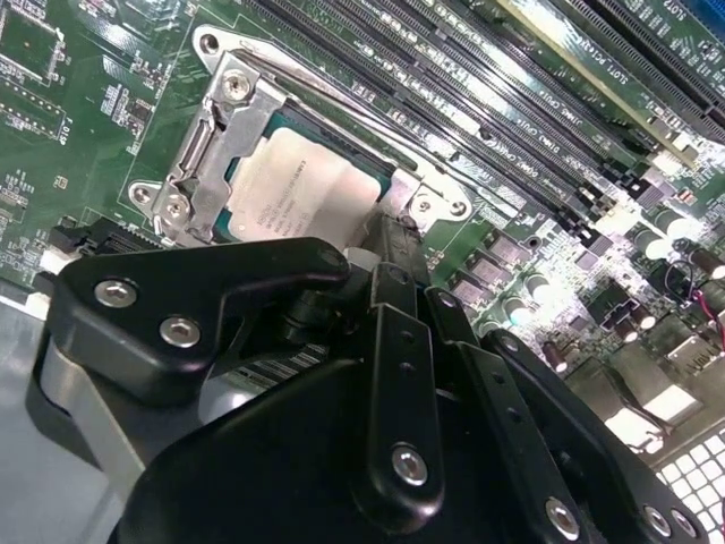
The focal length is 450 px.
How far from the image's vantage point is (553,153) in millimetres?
147

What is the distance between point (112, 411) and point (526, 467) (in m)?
0.064

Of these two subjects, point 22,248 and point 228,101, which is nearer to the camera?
point 228,101

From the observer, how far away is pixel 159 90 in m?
0.139

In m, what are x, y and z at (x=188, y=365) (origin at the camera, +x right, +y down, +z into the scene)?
(-0.026, 0.014, 0.067)

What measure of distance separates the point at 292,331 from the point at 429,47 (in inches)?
3.61

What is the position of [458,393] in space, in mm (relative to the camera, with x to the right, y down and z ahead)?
(20, 26, 94)

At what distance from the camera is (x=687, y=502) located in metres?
0.159

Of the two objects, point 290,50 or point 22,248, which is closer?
point 290,50

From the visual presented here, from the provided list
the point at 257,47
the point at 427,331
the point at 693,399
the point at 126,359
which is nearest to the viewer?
the point at 126,359

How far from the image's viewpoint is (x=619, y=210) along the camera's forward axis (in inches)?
5.58

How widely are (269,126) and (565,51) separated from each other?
0.301 feet

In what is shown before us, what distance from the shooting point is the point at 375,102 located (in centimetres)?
13.9

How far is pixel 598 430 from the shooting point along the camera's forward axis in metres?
0.098

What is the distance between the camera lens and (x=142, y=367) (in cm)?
6.5

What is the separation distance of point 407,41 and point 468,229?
6.6 cm

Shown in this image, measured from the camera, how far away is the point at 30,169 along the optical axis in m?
0.152

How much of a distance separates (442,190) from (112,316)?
11.4 centimetres

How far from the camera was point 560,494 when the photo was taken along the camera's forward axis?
7.0 centimetres

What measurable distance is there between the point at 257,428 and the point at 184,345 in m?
0.017

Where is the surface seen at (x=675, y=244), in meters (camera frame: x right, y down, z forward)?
(0.117, -0.009, 0.165)

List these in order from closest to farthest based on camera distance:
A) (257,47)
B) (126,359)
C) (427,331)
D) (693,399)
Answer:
(126,359) → (427,331) → (257,47) → (693,399)

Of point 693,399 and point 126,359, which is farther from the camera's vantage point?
point 693,399
